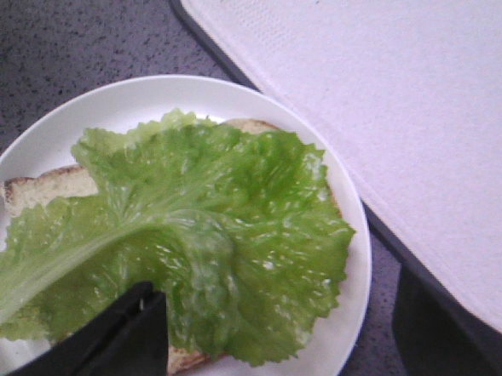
Of the lettuce at x=213, y=212 or the bread at x=21, y=193, which would a right-moving sweep hit last? The lettuce
A robot computes the horizontal offset from the bread at x=21, y=193 to the lettuce at x=213, y=212 in image pixels, with x increasing rightward. Is that offset negative or positive? Positive
